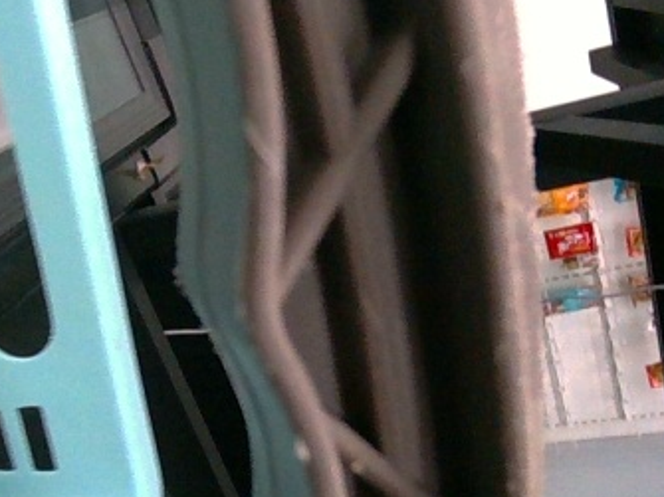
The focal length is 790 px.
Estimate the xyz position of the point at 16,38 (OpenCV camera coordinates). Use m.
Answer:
(-0.087, -0.058, 0.222)

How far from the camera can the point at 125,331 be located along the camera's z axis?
0.25 m

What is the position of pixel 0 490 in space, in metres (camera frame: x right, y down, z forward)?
(-0.113, 0.082, 0.258)

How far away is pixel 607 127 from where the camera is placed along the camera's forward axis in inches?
23.17

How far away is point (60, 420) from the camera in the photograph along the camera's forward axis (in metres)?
0.26

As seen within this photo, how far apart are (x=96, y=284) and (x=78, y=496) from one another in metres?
0.07

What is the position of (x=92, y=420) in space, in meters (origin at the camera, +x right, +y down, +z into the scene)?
(-0.079, 0.057, 0.254)

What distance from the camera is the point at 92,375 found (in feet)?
0.82

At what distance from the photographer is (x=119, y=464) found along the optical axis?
0.819 feet

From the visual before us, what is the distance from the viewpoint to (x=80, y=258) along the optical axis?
9.41 inches

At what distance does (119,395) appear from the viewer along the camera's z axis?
250mm

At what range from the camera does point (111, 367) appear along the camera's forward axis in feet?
0.81

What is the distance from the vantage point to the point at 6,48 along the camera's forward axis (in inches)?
8.83
